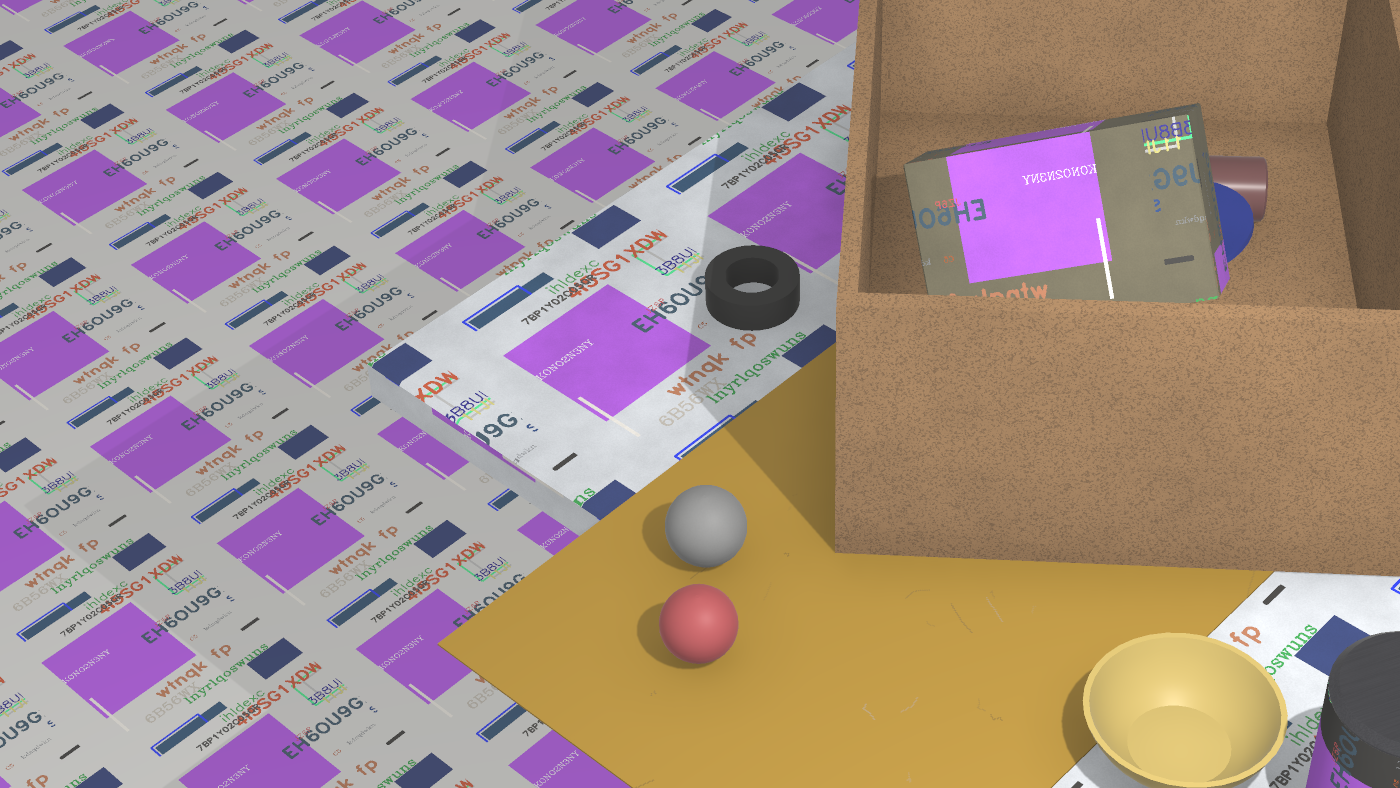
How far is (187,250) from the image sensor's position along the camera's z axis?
2.46 metres

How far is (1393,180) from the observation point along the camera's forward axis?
132.0 centimetres

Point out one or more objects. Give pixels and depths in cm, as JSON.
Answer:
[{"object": "ball", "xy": [706, 526], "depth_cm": 125.6}]

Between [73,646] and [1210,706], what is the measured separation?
46.07 inches

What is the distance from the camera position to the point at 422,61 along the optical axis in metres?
2.69

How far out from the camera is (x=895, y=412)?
1219mm

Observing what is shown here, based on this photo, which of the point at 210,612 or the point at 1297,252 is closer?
the point at 1297,252

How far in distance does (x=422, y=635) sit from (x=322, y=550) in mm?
140

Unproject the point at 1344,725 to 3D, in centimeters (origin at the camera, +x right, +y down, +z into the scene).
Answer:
(27.8, 14.3, 106.0)

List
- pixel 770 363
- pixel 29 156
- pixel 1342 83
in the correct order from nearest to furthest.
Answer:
pixel 770 363, pixel 1342 83, pixel 29 156

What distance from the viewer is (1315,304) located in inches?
55.90

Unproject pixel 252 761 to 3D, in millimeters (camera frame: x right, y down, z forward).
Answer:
(-359, 294, 1972)

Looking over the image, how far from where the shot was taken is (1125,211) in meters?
1.29

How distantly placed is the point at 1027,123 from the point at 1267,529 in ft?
1.31

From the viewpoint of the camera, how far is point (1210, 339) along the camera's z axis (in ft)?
3.83

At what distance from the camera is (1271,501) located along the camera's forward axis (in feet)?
4.06

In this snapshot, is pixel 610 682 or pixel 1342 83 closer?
pixel 610 682

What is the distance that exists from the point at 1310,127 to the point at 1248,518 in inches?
15.47
